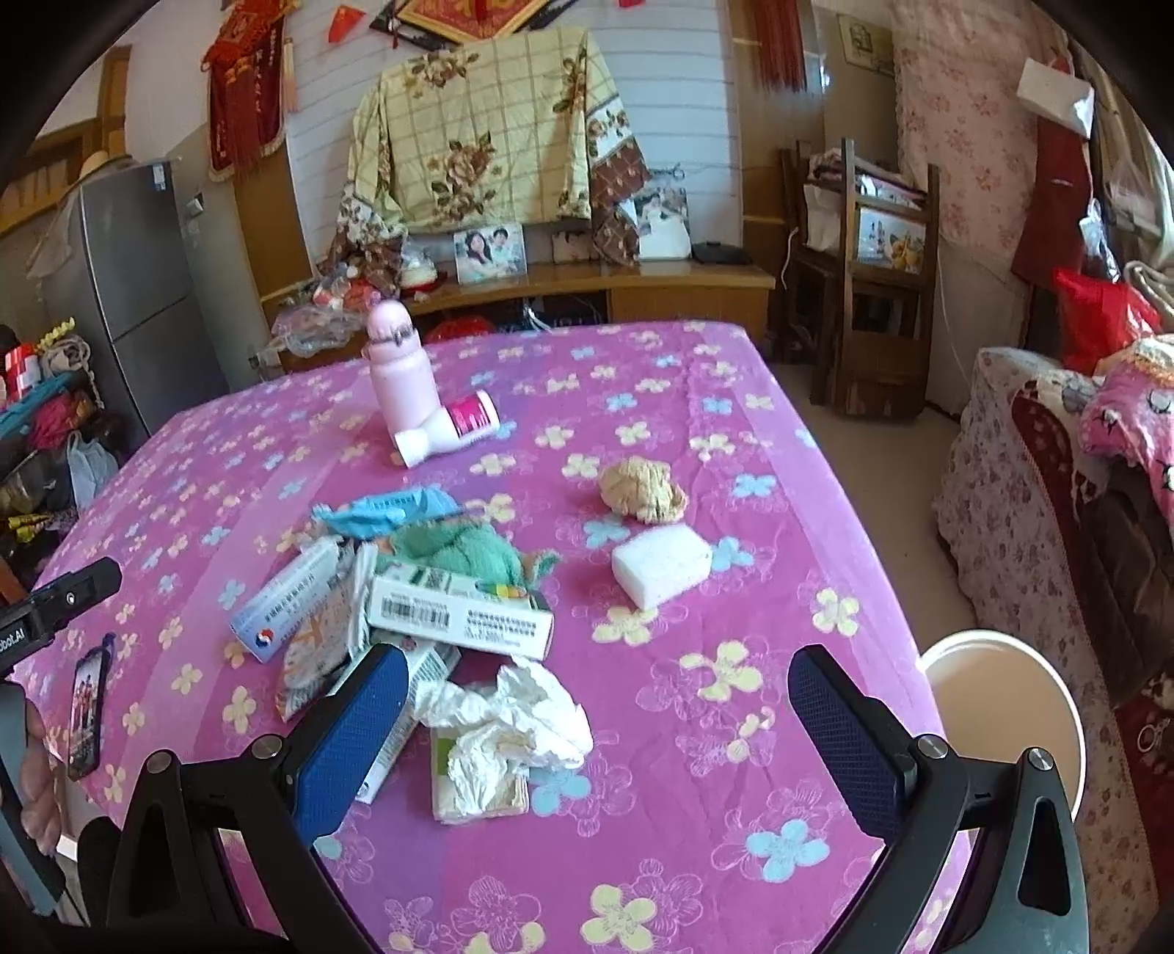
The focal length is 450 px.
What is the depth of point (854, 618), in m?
0.272
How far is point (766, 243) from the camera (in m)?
1.385
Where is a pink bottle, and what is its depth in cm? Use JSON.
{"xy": [401, 369], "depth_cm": 42.2}
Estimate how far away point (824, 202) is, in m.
1.050
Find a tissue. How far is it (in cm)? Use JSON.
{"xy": [532, 723], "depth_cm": 19.3}
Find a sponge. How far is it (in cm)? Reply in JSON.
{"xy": [658, 564], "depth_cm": 29.0}
